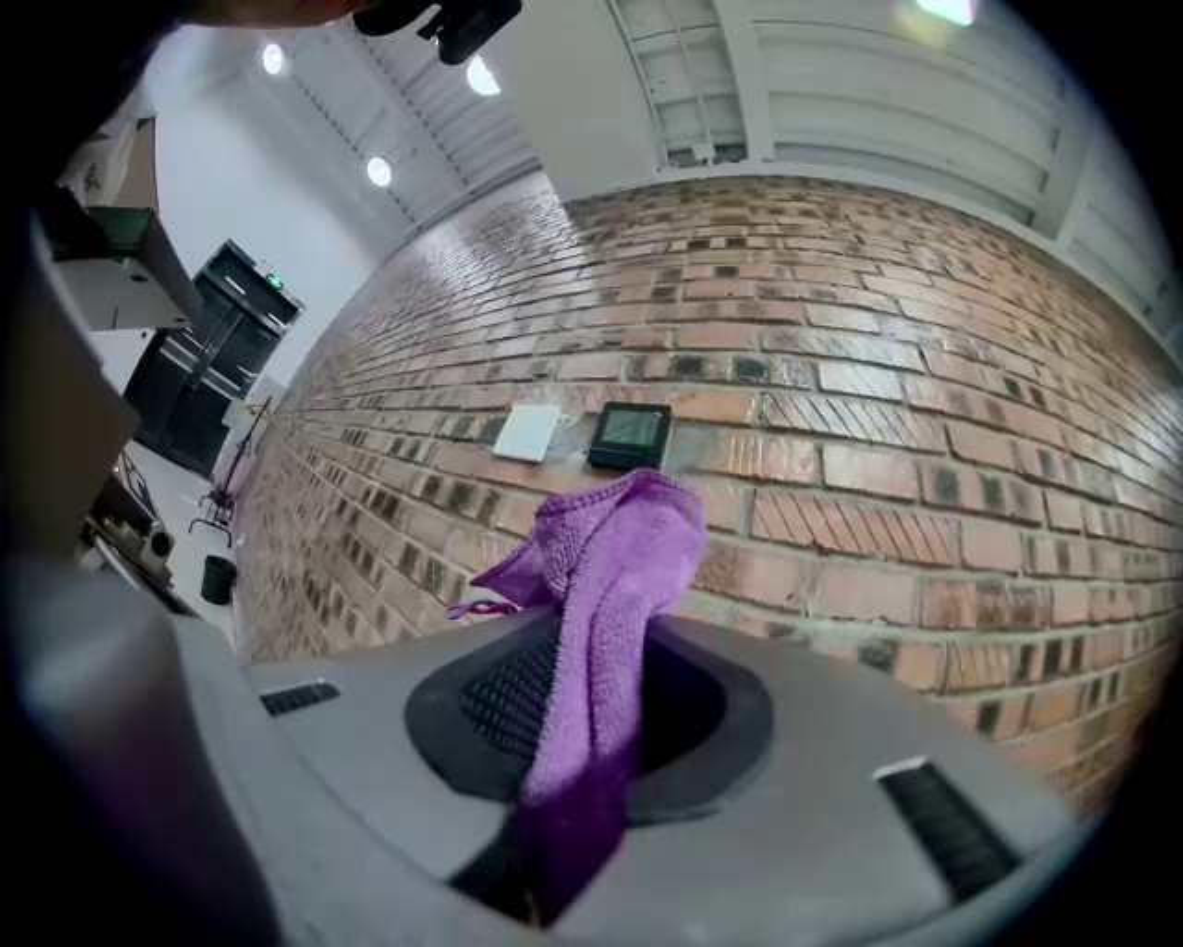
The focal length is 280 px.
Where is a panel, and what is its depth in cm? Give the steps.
Position in the image: (629, 435)
Edge pixels: (594, 433), (665, 440)
Span in the image = √((665 − 594)² + (440 − 433)²) = 71 px
True span ≈ 8.9 cm
Depth = focal length × true span ÷ span in the image = 280 × 8.9 ÷ 71 = 35.1 cm
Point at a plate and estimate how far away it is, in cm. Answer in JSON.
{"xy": [527, 431], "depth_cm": 40.5}
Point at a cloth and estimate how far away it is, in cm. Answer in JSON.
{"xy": [601, 613], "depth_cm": 8.7}
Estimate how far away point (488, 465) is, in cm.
41.7
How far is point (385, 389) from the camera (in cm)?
73.6
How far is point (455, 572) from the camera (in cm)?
36.0
